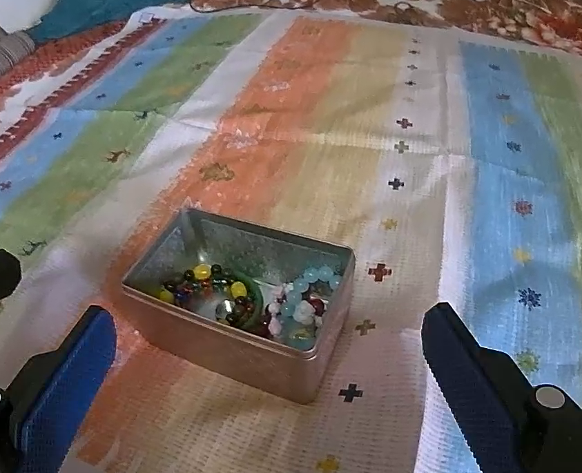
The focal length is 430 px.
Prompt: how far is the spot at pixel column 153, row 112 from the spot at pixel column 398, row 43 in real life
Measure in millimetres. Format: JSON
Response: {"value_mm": 430}

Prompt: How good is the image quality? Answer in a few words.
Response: Fairly clear, slightly soft

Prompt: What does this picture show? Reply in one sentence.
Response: An open metal tin with beaded jewellery in it sits on a colourful striped cloth, with two dark gripper fingers at the lower edges of the view.

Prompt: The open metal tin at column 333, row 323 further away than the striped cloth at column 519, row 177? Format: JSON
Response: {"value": false}

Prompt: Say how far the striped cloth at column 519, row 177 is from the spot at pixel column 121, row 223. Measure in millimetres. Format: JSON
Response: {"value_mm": 426}

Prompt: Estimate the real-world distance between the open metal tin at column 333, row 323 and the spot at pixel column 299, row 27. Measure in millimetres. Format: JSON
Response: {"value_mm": 636}

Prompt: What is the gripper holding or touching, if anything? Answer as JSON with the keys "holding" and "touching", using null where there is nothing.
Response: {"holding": null, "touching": null}

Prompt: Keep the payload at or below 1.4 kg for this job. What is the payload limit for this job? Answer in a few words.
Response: 1.4 kg

